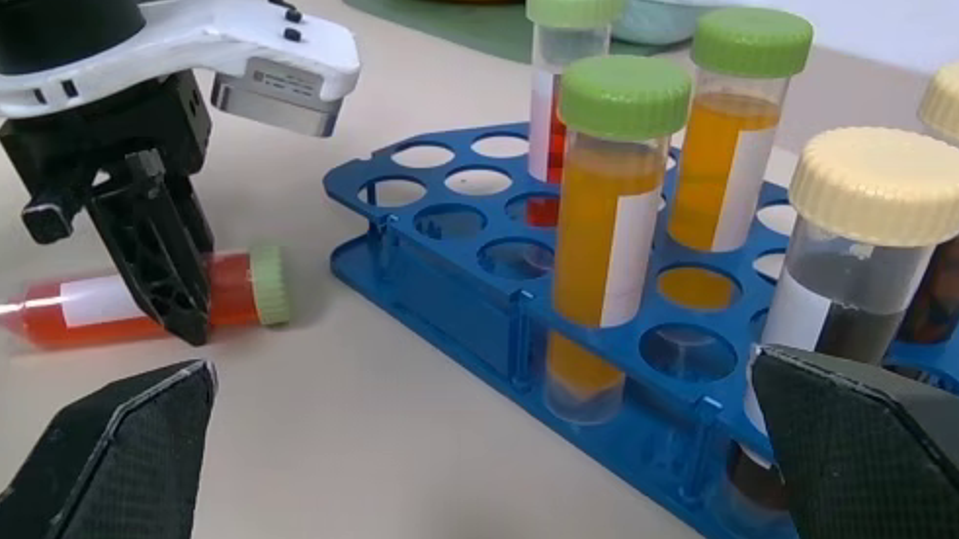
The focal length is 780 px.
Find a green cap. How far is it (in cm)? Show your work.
Pixel: (741, 41)
Opposite edges: (694, 42), (811, 42)
Size in the image = 811 - 694 = 117 px
Real size: about 3.6 cm
Distance from the camera = focal length * real size / size in the image = 780 * 3.6 / 117 = 24.0 cm
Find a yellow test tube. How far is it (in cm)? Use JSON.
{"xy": [624, 104], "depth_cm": 20.2}
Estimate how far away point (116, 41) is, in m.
0.23
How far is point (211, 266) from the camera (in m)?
0.31
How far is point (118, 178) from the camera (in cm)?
25.5
